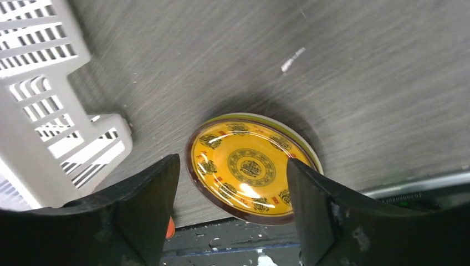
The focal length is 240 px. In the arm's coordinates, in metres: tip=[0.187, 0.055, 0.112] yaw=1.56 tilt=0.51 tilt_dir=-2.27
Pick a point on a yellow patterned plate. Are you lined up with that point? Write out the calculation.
Yellow patterned plate: at (242, 146)
Where the gripper would land: (276, 99)
Gap right in the image ≈ -0.026 m
Gap up in the image ≈ -0.050 m
Image right, in the arm's axes = (cos(yaw), sin(yaw)) = (cos(1.56), sin(1.56)) = (0.011, 1.000)
Image up, in the arm's axes = (-sin(yaw), cos(yaw)) = (-1.000, 0.011)
Move = gap right × image right + gap up × image up = -0.026 × (0.011, 1.000) + (-0.050) × (-1.000, 0.011) = (0.050, -0.027) m
Target = tip + move = (0.187, 0.055) + (0.050, -0.027) = (0.237, 0.028) m
Distance to move = √(0.050² + (-0.027)²) = 0.057 m
Lined up (within 0.02 m)? 0.057 ≥ 0.02, so no
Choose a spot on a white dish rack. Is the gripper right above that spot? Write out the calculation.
White dish rack: at (64, 146)
Where the gripper would land: (276, 99)
Gap right in the image ≈ -0.205 m
Gap up in the image ≈ -0.057 m
Image right, in the arm's axes = (cos(yaw), sin(yaw)) = (cos(1.56), sin(1.56)) = (0.011, 1.000)
Image up, in the arm's axes = (-sin(yaw), cos(yaw)) = (-1.000, 0.011)
Move = gap right × image right + gap up × image up = -0.205 × (0.011, 1.000) + (-0.057) × (-1.000, 0.011) = (0.055, -0.206) m
Target = tip + move = (0.187, 0.055) + (0.055, -0.206) = (0.242, -0.151) m
Distance to move = √(0.055² + (-0.206)²) = 0.213 m
Lined up (within 0.02 m)? 0.213 ≥ 0.02, so no
